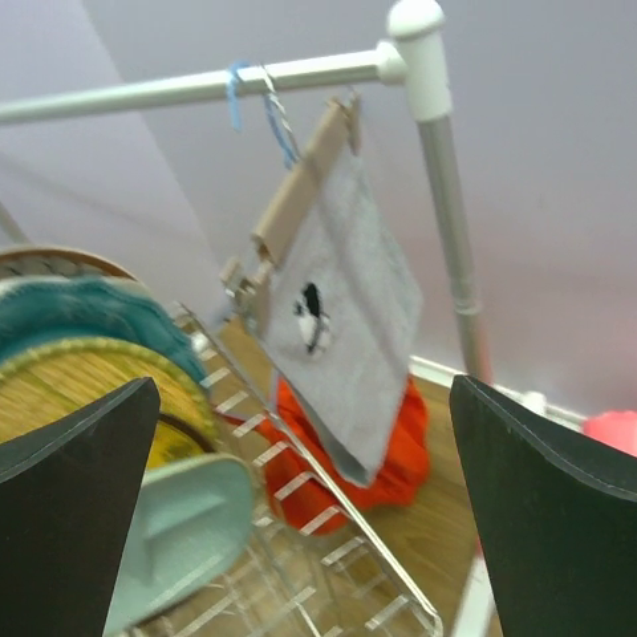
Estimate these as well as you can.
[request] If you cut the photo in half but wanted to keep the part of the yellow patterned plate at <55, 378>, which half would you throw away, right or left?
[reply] right
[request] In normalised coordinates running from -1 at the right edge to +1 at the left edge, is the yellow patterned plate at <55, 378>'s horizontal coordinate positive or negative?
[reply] positive
